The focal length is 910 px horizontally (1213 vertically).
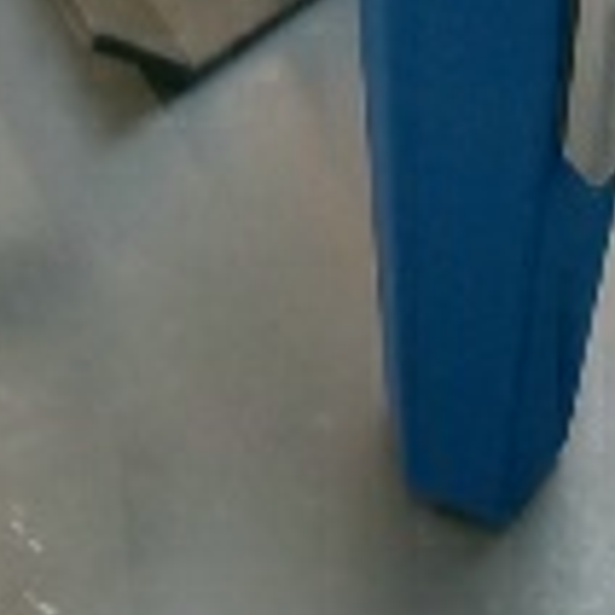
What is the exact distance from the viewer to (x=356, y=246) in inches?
10.91

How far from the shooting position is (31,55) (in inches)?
12.88

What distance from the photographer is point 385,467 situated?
0.25 m

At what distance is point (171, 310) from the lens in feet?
0.91

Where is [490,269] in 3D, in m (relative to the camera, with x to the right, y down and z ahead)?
(0.032, -0.005, 0.158)

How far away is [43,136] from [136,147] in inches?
1.26

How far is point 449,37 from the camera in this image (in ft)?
0.41

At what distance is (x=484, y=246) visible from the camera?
0.15m

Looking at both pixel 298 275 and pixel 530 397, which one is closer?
pixel 530 397

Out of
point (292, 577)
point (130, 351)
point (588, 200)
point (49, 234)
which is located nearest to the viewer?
point (588, 200)

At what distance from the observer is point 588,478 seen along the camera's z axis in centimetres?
23.9

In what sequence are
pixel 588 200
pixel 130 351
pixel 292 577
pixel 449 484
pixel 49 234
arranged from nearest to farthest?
pixel 588 200 < pixel 449 484 < pixel 292 577 < pixel 130 351 < pixel 49 234

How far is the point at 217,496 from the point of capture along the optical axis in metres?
0.25

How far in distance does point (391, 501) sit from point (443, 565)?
0.062ft

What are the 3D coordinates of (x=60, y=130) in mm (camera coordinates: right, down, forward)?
(-80, -45, 311)

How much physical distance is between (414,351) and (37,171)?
168 mm

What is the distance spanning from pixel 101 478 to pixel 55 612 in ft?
0.09

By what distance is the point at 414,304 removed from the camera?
172 millimetres

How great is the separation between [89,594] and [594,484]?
132mm

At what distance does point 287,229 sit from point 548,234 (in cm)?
14.2

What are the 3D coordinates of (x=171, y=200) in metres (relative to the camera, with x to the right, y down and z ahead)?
(-0.042, -0.026, 0.294)

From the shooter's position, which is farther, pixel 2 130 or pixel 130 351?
pixel 2 130

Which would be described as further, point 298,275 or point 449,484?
point 298,275
